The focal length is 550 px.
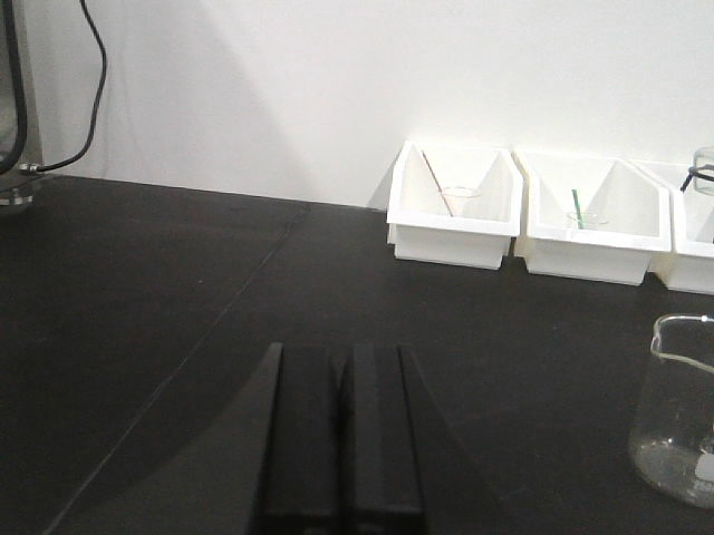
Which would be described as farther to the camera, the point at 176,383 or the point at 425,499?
the point at 176,383

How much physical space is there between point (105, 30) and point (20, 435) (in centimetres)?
66.9

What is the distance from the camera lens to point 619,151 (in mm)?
813

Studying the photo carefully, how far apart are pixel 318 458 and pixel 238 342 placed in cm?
42.0

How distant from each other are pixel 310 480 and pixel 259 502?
0.039 ft

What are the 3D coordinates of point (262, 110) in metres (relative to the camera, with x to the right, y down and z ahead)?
(-0.128, -0.204, 0.851)

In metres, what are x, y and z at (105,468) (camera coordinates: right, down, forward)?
(-0.149, 0.140, 0.342)

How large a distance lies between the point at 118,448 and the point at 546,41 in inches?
28.45

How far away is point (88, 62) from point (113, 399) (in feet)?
2.105

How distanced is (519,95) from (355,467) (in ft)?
2.636

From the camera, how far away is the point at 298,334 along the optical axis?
50.6cm

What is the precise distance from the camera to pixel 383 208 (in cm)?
87.5

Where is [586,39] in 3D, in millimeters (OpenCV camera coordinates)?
(331, -280, 764)

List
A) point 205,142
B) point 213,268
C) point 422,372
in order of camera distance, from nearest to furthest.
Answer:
point 422,372 → point 213,268 → point 205,142

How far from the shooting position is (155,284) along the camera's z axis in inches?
22.96

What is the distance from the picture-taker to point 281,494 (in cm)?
7.4

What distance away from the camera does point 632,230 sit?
686mm

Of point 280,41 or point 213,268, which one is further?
point 280,41

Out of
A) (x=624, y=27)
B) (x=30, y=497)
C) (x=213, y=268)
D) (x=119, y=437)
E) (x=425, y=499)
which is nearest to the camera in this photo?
(x=425, y=499)

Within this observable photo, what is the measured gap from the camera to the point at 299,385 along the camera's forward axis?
0.324ft

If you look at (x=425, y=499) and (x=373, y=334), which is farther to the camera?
(x=373, y=334)

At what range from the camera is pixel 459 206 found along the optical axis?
2.577 feet

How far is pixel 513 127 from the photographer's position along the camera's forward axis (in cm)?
81.7
